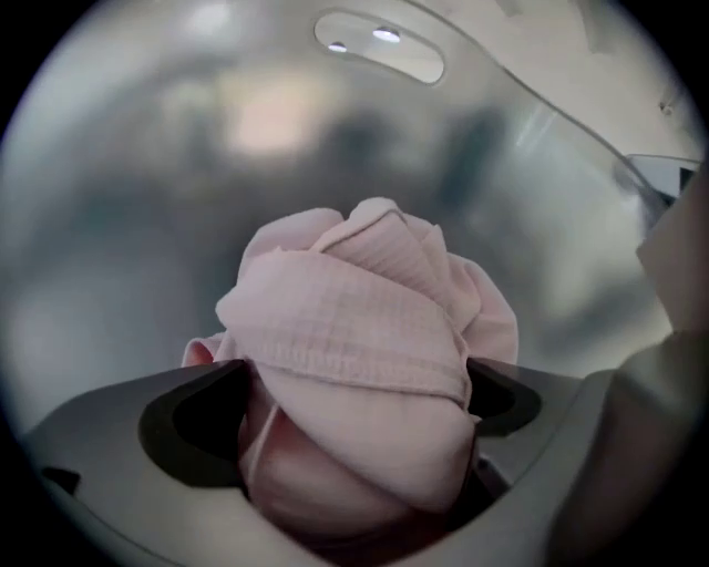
Q1. what is distance of point (265,188) to the camera
Report lengths in inches. Roughly is fine.
A1. roughly 5 in

